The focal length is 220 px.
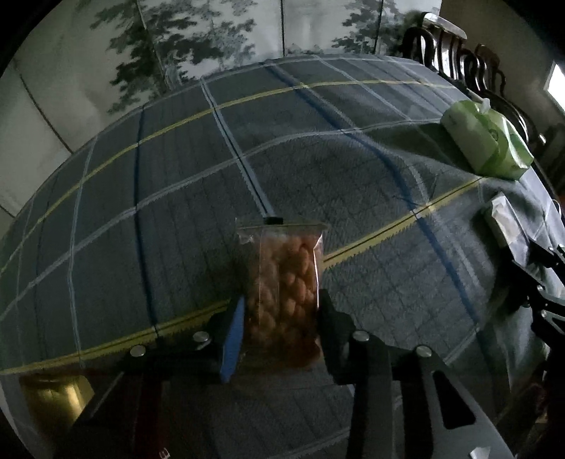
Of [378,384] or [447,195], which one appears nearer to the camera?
[378,384]

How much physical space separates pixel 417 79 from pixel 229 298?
0.49 m

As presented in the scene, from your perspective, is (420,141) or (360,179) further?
(420,141)

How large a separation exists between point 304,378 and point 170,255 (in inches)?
4.80

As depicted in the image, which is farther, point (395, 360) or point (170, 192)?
point (170, 192)

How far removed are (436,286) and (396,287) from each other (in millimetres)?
35

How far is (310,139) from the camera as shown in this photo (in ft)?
0.59

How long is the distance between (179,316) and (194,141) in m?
0.17

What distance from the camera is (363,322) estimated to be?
120mm

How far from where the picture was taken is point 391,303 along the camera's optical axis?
0.12 metres

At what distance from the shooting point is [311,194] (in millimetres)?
158

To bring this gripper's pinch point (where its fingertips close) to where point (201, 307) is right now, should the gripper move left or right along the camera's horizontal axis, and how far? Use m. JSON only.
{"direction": "left", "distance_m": 0.051}

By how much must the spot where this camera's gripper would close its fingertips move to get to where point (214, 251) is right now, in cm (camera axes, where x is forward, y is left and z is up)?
(1.2, 4.5, 2.7)

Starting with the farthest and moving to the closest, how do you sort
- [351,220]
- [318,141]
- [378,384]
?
[318,141], [351,220], [378,384]

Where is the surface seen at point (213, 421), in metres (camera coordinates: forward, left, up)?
(0.094, 0.042, -0.112)

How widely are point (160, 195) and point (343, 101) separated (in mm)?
226

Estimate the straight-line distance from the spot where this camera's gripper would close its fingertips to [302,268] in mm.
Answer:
28

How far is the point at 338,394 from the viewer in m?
0.10

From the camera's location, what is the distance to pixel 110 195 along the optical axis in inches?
6.84

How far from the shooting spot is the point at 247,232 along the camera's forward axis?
0.410 ft

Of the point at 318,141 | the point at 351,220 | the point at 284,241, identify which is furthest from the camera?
the point at 318,141

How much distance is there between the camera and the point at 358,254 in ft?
0.45

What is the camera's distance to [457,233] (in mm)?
139

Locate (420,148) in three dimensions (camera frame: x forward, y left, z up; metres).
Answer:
(0.181, -0.147, 0.097)

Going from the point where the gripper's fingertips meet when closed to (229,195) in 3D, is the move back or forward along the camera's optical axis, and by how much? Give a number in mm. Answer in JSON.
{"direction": "forward", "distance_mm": 31}

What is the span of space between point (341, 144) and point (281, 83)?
152mm

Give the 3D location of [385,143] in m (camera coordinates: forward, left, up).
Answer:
(0.182, -0.103, 0.096)
